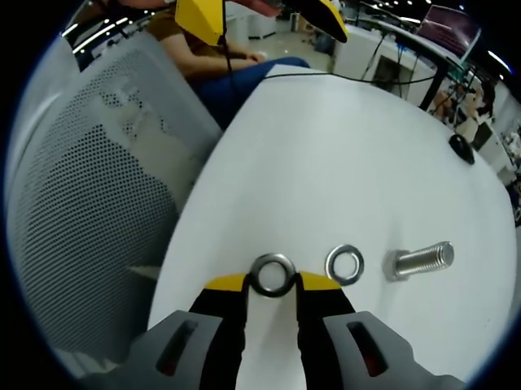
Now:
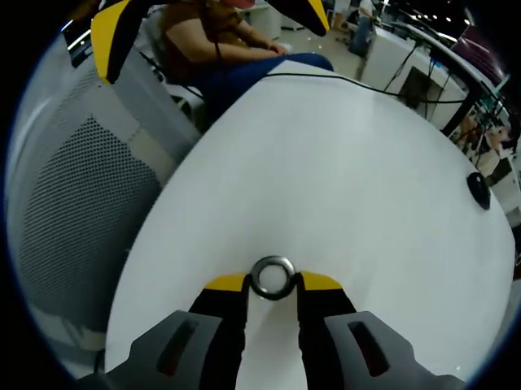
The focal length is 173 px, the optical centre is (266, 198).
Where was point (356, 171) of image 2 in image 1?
[359, 143]
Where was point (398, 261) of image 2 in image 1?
[411, 206]
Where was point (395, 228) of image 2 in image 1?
[400, 182]
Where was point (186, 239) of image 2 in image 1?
[232, 218]
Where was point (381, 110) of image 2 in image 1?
[364, 96]
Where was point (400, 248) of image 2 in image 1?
[409, 196]
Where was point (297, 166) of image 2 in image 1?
[314, 144]
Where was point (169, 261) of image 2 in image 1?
[217, 245]
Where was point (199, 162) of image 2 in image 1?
[226, 152]
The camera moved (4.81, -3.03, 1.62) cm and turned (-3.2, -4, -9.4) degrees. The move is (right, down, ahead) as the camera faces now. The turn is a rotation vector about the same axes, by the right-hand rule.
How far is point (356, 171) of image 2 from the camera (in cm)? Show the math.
In image 1: (359, 143)
Lens distortion: too large to triangulate
Depth by eye: about 15.6 cm
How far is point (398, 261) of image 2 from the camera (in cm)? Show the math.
In image 1: (411, 206)
Lens distortion: too large to triangulate
Depth by eye: about 11.9 cm
